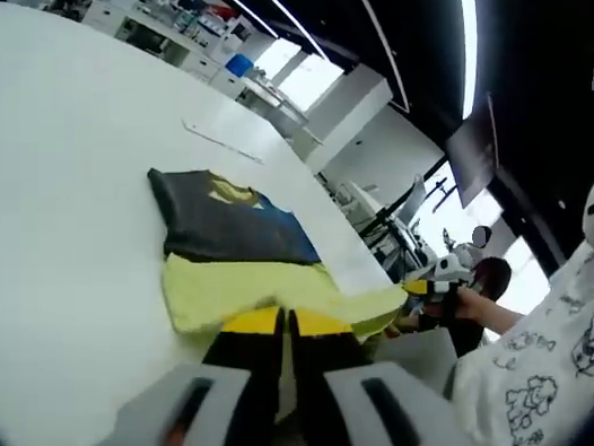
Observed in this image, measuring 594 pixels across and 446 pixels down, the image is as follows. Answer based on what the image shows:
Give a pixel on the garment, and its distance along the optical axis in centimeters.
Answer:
[239,254], 33.0 centimeters

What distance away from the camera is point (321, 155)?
483.3 cm

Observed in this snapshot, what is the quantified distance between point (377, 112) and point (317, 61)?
2412 mm

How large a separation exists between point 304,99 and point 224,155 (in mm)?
5761

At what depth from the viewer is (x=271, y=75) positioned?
234.33 inches

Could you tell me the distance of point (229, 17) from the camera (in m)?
4.449

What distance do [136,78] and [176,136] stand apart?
0.916 ft

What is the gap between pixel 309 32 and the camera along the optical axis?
172.79 inches

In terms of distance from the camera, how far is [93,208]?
0.192m

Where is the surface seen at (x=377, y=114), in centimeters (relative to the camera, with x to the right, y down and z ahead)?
(202.2, -262.5, 518.6)

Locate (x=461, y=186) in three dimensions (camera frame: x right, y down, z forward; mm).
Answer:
(851, -170, 1005)

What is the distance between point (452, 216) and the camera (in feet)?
13.683

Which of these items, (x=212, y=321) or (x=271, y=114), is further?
(x=271, y=114)

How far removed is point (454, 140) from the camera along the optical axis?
0.785 m

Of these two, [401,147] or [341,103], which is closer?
[341,103]

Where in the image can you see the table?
[36,192]

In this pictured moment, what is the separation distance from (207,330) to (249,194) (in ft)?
1.067

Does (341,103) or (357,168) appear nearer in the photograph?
(341,103)

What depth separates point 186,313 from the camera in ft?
0.702
